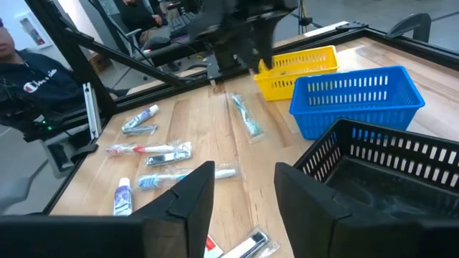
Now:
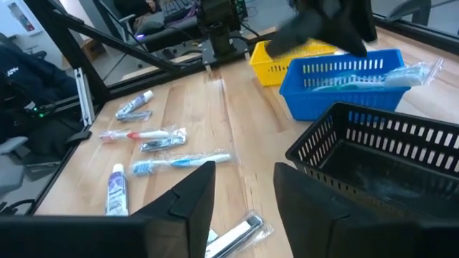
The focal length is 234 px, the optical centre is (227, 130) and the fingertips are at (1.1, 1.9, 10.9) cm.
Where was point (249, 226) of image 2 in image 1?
[255, 242]
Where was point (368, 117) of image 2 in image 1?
[372, 134]
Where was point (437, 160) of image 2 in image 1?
[442, 177]
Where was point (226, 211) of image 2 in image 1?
[231, 228]
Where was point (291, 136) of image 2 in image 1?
[296, 151]
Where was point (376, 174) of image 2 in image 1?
[381, 191]
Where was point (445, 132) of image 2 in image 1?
[449, 150]
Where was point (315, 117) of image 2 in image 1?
[320, 134]
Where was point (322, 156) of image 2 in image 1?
[326, 172]
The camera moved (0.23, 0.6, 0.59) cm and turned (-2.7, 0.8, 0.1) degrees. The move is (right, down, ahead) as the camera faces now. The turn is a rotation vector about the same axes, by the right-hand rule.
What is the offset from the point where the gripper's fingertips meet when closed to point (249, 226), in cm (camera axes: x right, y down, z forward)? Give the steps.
In image 1: (255, 242)
Lens distortion: small
Corrected for the turn = (255, 242) rotated by (2.7, -0.8, -0.1) degrees = (251, 229)
Parallax in y = 229 − 226 = 3 px, too small to triangulate
Estimated depth ≈ 24.7 cm
Right of the camera = (x − centre x) × depth / focal length = (249 − 227) × 24.7 / 234 = 2.3 cm
Down from the camera = (y − centre y) × depth / focal length = (226 − 130) × 24.7 / 234 = 10.1 cm
Offset = (right, down, depth) − fingertips = (2.3, 10.1, 24.7) − (1.1, 1.9, 10.9) = (1.2, 8.2, 13.8) cm
Between the fingers? no
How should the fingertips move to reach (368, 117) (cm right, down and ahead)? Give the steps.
In image 1: (372, 134)
Lens distortion: small
Corrected for the turn = (372, 134) rotated by (2.7, -0.8, -0.1) degrees = (368, 123)
Parallax in y = 123 − 117 = 6 px, too small to triangulate
Estimated depth ≈ 26.0 cm
Right of the camera ≈ 15.9 cm
Down from the camera ≈ -1.5 cm
Offset = (right, down, depth) − fingertips = (15.9, -1.5, 26.0) − (1.1, 1.9, 10.9) = (14.8, -3.4, 15.1) cm
Between the fingers? no
